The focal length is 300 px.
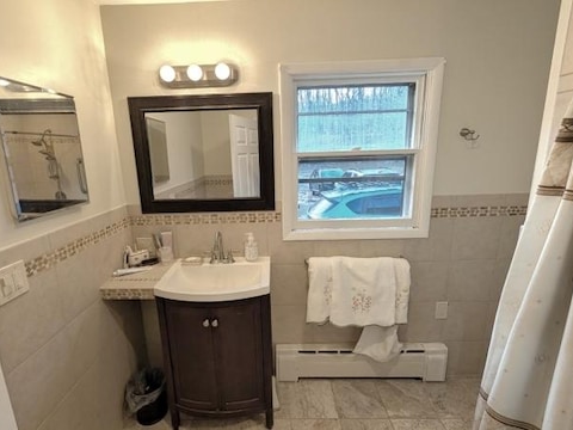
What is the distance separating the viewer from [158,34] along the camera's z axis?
1.59 m

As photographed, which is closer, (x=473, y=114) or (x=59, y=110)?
(x=59, y=110)

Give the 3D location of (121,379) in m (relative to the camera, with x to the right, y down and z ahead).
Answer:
(-0.95, 0.94, 1.65)

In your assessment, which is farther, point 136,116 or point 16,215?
point 136,116

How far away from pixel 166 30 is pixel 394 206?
168 cm

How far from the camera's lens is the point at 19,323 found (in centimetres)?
96

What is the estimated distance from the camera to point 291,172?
1800mm

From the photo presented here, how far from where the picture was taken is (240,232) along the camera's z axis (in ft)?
6.04

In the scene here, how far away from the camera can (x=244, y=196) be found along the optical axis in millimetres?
1797

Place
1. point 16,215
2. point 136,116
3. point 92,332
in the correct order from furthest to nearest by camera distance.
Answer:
1. point 136,116
2. point 92,332
3. point 16,215

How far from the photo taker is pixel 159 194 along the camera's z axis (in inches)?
69.9

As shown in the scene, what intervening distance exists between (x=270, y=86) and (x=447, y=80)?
0.96 metres

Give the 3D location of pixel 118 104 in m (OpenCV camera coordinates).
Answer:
(-0.96, -0.63, 1.64)

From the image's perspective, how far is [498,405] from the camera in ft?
3.07

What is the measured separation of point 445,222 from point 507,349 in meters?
1.09

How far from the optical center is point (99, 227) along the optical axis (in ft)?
4.81

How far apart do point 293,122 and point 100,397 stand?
177cm

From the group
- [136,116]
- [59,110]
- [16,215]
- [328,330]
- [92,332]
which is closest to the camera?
[16,215]

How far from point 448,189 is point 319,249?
2.75 ft

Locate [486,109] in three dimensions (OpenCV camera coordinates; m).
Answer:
(1.10, -0.59, 1.75)

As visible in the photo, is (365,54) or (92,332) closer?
(92,332)

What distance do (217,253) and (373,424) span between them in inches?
51.8

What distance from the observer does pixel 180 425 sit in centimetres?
167
